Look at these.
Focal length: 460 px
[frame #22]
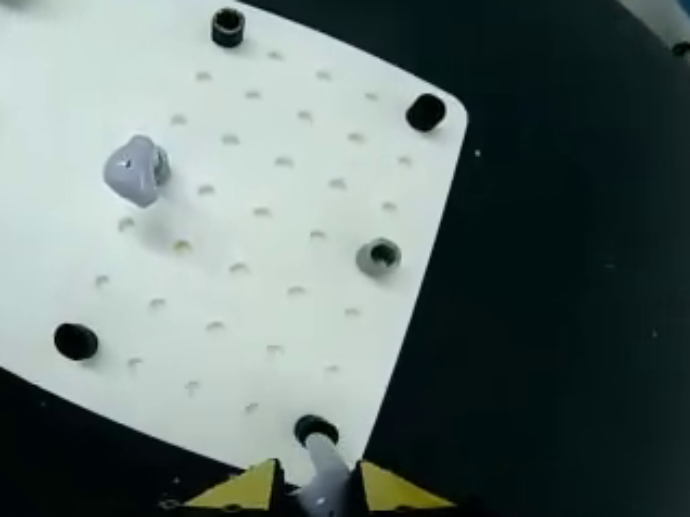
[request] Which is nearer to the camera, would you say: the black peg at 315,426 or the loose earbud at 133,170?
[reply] the loose earbud
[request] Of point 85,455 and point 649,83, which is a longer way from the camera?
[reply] point 649,83
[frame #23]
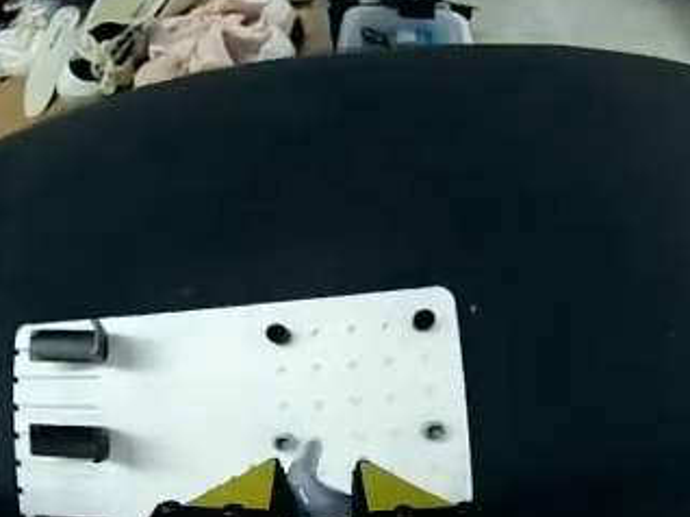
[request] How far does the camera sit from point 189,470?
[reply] 9.2 inches
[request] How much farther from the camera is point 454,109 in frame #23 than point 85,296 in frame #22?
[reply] 6.9 inches
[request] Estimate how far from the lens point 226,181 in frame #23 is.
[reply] 11.8 inches
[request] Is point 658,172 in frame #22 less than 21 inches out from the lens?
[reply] yes
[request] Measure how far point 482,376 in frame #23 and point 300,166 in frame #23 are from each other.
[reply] 6.9 inches
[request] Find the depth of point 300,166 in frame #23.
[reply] 11.7 inches
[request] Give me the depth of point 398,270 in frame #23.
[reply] 10.7 inches
